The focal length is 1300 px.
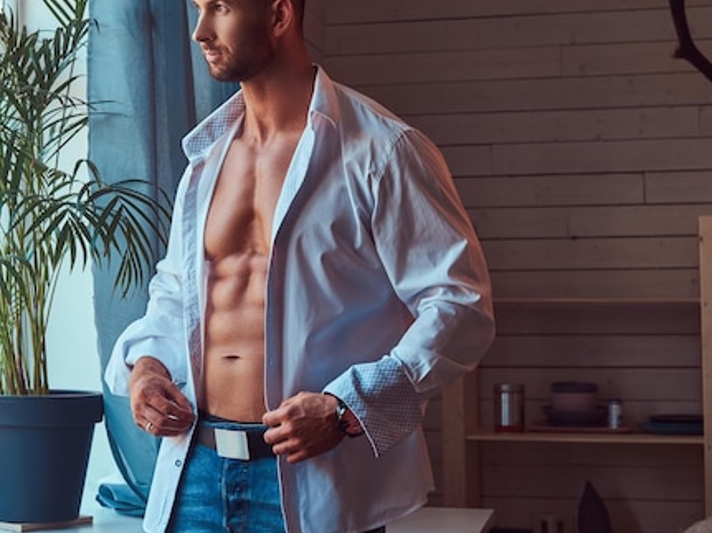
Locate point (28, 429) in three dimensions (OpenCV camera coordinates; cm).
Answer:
(-55, 28, 220)

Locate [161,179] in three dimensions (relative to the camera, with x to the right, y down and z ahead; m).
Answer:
(-0.37, -0.17, 2.46)

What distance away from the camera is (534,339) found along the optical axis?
403 centimetres

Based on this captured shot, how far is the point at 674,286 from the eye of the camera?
155 inches

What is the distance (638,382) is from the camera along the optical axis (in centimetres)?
396

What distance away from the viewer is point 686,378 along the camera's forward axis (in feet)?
12.9

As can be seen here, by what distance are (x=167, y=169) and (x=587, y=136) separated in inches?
74.1

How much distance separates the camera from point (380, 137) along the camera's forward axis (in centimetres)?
160

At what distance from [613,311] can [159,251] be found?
1908 millimetres

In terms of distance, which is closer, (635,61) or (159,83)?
(159,83)

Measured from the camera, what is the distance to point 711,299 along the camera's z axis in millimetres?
3636

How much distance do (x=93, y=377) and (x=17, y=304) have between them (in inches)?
23.6

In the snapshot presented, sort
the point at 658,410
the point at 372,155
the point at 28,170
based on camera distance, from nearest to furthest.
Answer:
1. the point at 372,155
2. the point at 28,170
3. the point at 658,410

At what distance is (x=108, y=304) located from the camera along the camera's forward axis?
2.43 metres

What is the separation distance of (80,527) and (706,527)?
52.8 inches

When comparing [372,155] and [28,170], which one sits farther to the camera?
[28,170]

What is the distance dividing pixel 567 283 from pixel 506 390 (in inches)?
16.8

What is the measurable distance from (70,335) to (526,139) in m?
1.76

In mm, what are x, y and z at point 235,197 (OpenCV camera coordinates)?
(-158, -91, 1700)

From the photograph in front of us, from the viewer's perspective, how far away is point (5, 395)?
2206 millimetres

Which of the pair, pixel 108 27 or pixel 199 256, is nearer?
pixel 199 256

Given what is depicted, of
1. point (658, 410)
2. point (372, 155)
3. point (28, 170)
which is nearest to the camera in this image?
point (372, 155)

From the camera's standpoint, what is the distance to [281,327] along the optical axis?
5.18ft
